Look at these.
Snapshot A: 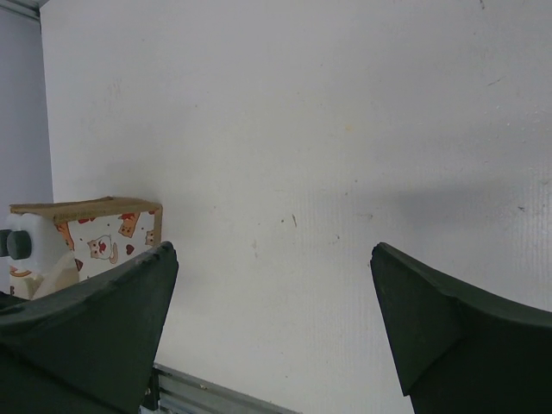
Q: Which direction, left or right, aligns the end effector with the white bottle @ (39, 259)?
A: left
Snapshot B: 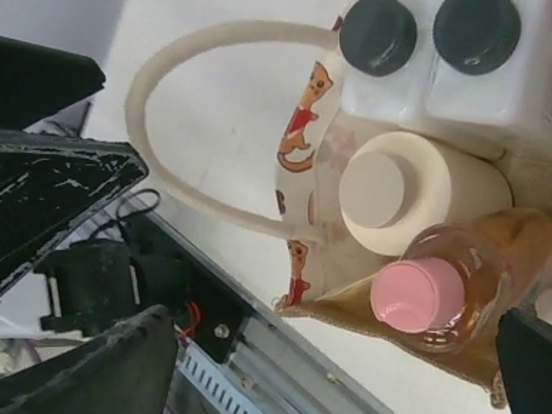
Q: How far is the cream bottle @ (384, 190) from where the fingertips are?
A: 5.7 in
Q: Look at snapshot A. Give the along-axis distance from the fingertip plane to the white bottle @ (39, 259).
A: 5.1 in
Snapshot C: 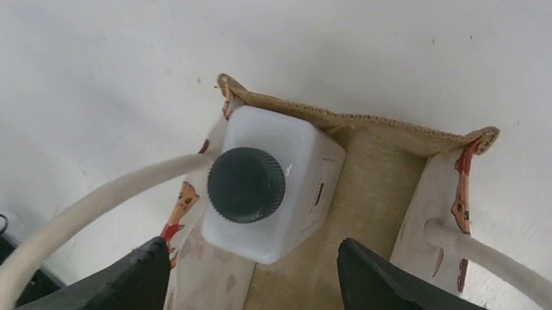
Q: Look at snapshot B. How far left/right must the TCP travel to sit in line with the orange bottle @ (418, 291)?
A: 1.3 in right
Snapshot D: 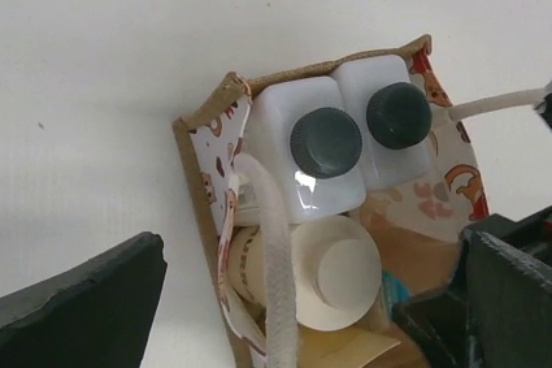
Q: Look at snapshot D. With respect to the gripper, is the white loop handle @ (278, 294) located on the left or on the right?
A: left
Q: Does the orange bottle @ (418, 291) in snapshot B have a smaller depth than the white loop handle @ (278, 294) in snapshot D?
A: no
